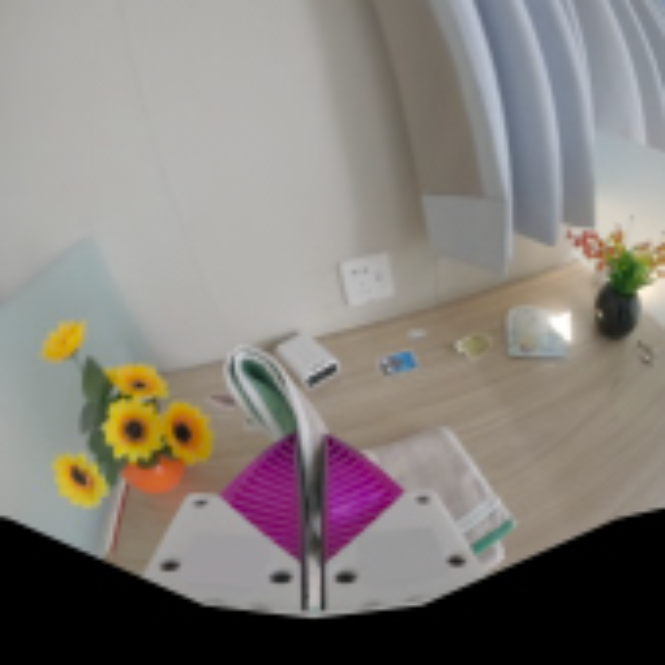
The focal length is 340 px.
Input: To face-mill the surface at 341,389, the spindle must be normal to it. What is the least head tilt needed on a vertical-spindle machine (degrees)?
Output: 0°
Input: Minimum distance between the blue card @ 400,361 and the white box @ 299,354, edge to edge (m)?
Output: 0.062 meters
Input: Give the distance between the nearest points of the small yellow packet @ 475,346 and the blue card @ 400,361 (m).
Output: 0.068 meters
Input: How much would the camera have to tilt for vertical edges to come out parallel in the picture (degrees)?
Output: 36°
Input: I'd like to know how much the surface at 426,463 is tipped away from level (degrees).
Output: 1°
